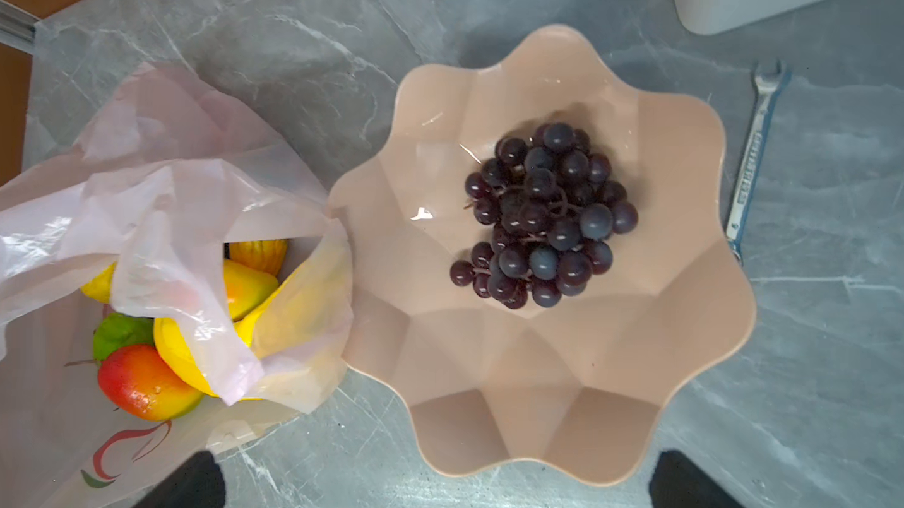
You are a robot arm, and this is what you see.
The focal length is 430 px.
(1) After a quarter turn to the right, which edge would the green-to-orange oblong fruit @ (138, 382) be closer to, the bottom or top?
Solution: top
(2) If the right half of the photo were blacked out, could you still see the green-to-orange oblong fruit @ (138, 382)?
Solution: yes
